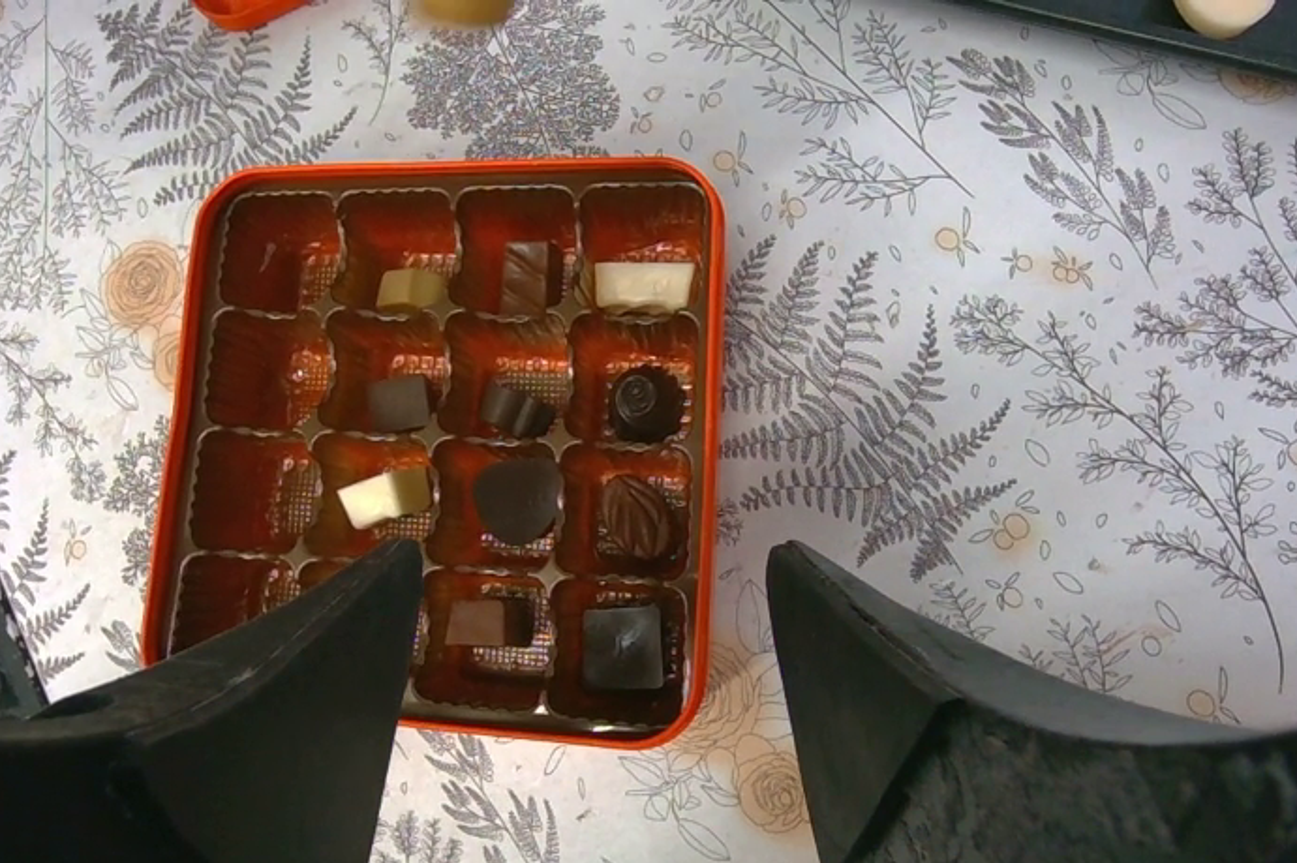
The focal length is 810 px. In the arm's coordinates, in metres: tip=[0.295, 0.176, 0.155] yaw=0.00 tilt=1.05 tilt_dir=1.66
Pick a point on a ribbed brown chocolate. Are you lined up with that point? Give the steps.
Ribbed brown chocolate: pixel (637, 514)
Spot straight below the gripper: (662, 577)
Gap right in the image ≈ -0.008 m
Gap up in the image ≈ 0.022 m
Image right, in the arm's axes = (cos(yaw), sin(yaw)) = (cos(0.00), sin(0.00)) = (1.000, 0.000)
Image up, in the arm's axes = (-sin(yaw), cos(yaw)) = (0.000, 1.000)
Move = gap right × image right + gap up × image up = -0.008 × (1.000, 0.000) + 0.022 × (0.000, 1.000) = (-0.008, 0.022) m
Goal = tip + move = (0.295, 0.176) + (-0.008, 0.022) = (0.287, 0.198) m
Distance to move = √((-0.008)² + 0.022²) = 0.023 m
Lined up (within 0.02 m)? 0.023 ≥ 0.02, so no
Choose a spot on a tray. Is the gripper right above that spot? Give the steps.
Tray: pixel (310, 229)
Spot straight below the gripper: (662, 577)
Gap right in the image ≈ -0.129 m
Gap up in the image ≈ 0.132 m
Image right, in the arm's axes = (cos(yaw), sin(yaw)) = (cos(0.00), sin(0.00)) = (1.000, 0.000)
Image up, in the arm's axes = (-sin(yaw), cos(yaw)) = (0.000, 1.000)
Move = gap right × image right + gap up × image up = -0.129 × (1.000, 0.000) + 0.132 × (0.000, 1.000) = (-0.129, 0.132) m
Goal = tip + move = (0.295, 0.176) + (-0.129, 0.132) = (0.166, 0.308) m
Distance to move = √((-0.129)² + 0.132²) = 0.185 m
Lined up (within 0.02 m)? 0.185 ≥ 0.02, so no
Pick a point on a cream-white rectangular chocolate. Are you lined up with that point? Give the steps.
Cream-white rectangular chocolate: pixel (387, 496)
Spot straight below the gripper: (662, 577)
Gap right in the image ≈ -0.092 m
Gap up in the image ≈ 0.028 m
Image right, in the arm's axes = (cos(yaw), sin(yaw)) = (cos(0.00), sin(0.00)) = (1.000, 0.000)
Image up, in the arm's axes = (-sin(yaw), cos(yaw)) = (0.000, 1.000)
Move = gap right × image right + gap up × image up = -0.092 × (1.000, 0.000) + 0.028 × (0.000, 1.000) = (-0.092, 0.028) m
Goal = tip + move = (0.295, 0.176) + (-0.092, 0.028) = (0.203, 0.204) m
Distance to move = √((-0.092)² + 0.028²) = 0.096 m
Lined up (within 0.02 m)? 0.096 ≥ 0.02, so no
